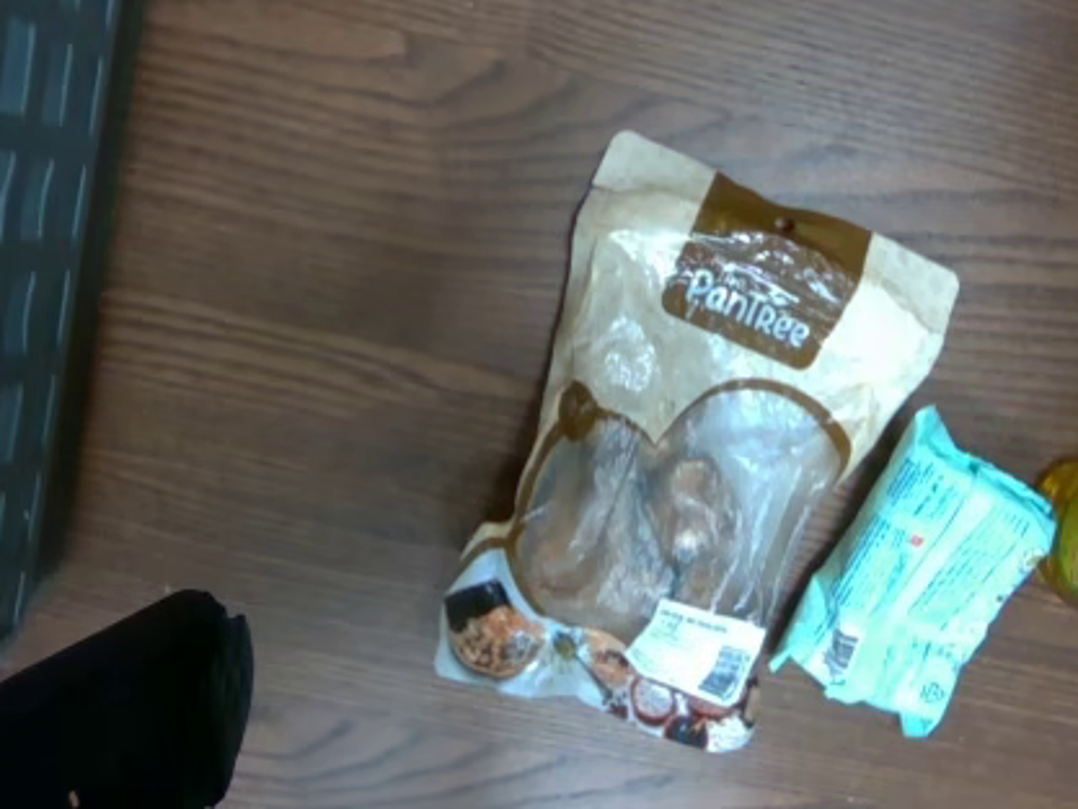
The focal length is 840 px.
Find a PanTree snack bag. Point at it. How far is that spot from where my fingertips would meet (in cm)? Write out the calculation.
Where the fingertips would meet: at (635, 643), depth ≈ 9.5 cm
PanTree snack bag: at (756, 319), depth ≈ 33.2 cm
Ahead = object depth - fingertip depth = 33.2 - 9.5 = 23.7 cm
Right of the fingertips ≈ 4.5 cm
Down from the fingertips ≈ -4.4 cm
Straight-line distance = √(ahead² + right² + down²) = √(23.7² + 4.5² + (-4.4)²) = 24.5 cm
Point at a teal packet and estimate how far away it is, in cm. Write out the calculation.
Pixel: (952, 533)
Opposite edges: (843, 700), (992, 467)
Apparent size = √((992 - 843)² + (700 - 467)²) = 277 px
Actual size ≈ 11.5 cm
Depth = focal length × actual size / apparent size = 840 × 11.5 / 277 = 34.9 cm
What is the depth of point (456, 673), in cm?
33.7
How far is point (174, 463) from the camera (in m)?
0.341
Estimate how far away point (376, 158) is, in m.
0.334
